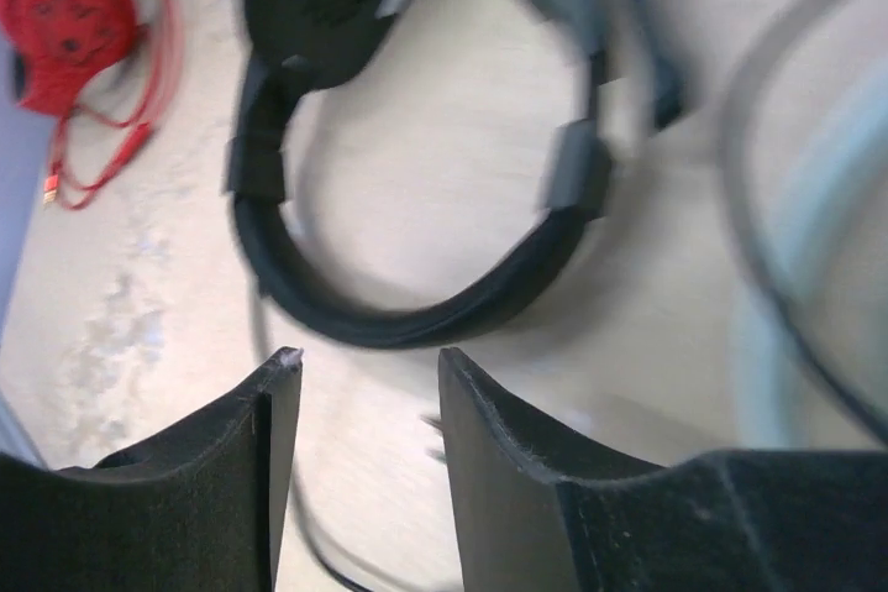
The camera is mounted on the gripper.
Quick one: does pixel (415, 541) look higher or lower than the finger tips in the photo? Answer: lower
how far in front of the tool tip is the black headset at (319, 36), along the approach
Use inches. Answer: about 6 inches
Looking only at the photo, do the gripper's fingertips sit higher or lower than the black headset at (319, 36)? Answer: lower
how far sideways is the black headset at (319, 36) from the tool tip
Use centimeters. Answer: 2 centimeters to the left
